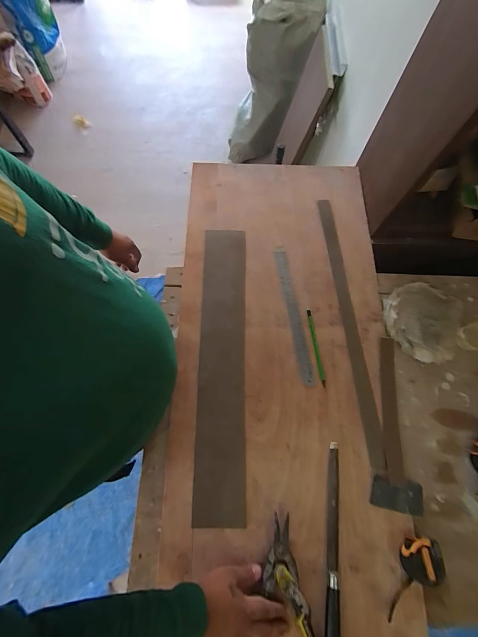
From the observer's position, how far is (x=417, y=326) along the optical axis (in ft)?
1.970

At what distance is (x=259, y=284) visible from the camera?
0.631 m

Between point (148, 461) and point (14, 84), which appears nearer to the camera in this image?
point (148, 461)

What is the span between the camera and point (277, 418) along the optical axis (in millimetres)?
542

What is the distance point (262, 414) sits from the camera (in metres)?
0.545

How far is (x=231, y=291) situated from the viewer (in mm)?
621

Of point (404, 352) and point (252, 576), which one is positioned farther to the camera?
point (404, 352)

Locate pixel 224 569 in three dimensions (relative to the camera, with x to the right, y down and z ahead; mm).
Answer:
(-24, 413, 443)

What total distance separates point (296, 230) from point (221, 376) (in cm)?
40.5

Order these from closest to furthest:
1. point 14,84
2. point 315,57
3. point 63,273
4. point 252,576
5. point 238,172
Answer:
point 63,273, point 252,576, point 238,172, point 315,57, point 14,84

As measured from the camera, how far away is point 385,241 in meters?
0.664

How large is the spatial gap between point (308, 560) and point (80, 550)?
1.140 metres

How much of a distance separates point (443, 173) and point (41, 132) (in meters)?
2.316

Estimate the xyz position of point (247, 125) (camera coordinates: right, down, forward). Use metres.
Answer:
(0.049, -1.133, 1.582)

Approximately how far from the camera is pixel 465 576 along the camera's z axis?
1.562 feet

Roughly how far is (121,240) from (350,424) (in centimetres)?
62.7

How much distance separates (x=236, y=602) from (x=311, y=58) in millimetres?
1654

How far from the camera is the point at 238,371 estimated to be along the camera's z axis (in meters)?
0.571

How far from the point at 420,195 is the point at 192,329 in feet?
2.123

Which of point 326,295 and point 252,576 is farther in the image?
point 326,295

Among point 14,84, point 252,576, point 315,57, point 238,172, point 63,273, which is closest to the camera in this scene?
point 63,273

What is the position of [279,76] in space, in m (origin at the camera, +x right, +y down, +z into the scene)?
(0.204, -1.227, 1.367)

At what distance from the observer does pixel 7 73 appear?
160.7cm
